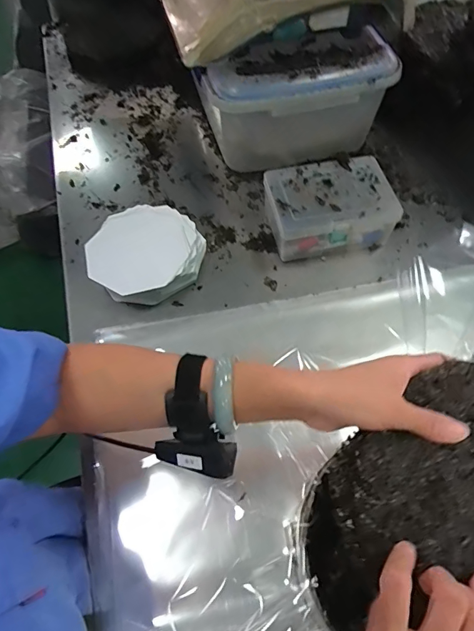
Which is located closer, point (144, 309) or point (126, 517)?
point (144, 309)

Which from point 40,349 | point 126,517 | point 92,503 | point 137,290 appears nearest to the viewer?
point 40,349

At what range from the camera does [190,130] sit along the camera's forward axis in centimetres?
81.4

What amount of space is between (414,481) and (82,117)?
0.850 m

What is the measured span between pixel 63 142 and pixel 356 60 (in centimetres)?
54.4

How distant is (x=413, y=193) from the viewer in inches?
27.72

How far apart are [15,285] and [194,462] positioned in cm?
130.5

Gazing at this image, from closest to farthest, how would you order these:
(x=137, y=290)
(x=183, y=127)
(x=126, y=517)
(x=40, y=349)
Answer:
(x=40, y=349) → (x=137, y=290) → (x=126, y=517) → (x=183, y=127)

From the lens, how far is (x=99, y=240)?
60.8 centimetres

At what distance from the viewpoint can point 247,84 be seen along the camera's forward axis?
613 millimetres

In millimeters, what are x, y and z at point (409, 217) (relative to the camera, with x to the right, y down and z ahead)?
(285, -162, 689)

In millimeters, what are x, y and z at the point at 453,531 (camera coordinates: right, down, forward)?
(169, 169, 327)

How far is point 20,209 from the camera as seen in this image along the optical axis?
1293 mm

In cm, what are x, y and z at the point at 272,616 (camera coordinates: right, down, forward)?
(3.7, 31.6, 43.8)

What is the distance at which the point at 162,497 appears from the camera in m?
0.775

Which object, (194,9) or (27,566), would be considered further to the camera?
(194,9)

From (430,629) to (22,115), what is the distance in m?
1.709

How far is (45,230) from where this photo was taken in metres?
1.361

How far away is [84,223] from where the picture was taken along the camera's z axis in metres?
0.693

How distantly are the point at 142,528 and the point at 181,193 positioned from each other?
60.1 centimetres

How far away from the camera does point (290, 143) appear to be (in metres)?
0.697

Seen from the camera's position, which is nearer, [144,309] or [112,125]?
[144,309]

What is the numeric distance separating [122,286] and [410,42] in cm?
64.3
